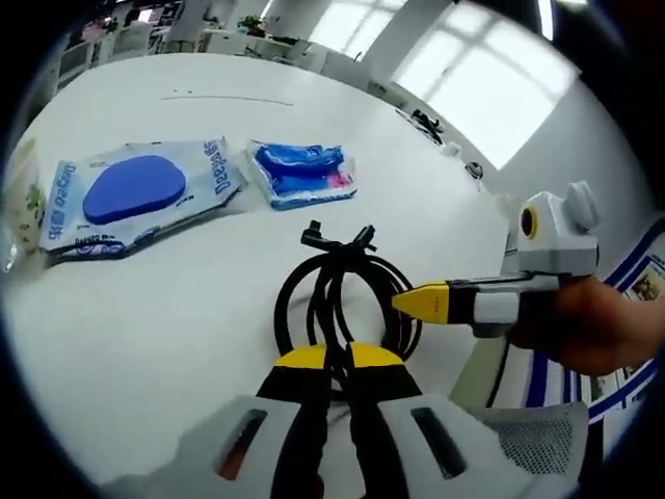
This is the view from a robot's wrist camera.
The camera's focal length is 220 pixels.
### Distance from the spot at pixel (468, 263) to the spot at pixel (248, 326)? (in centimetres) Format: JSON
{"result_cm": 38.3}

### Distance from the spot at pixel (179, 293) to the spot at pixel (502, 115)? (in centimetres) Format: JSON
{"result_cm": 262.9}

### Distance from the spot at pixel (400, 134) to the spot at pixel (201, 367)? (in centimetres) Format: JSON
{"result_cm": 86.2}

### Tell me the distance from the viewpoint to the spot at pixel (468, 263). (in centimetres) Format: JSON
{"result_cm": 36.3}

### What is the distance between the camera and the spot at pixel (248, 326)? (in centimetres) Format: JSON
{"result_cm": 13.4}

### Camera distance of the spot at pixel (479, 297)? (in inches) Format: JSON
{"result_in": 4.6}

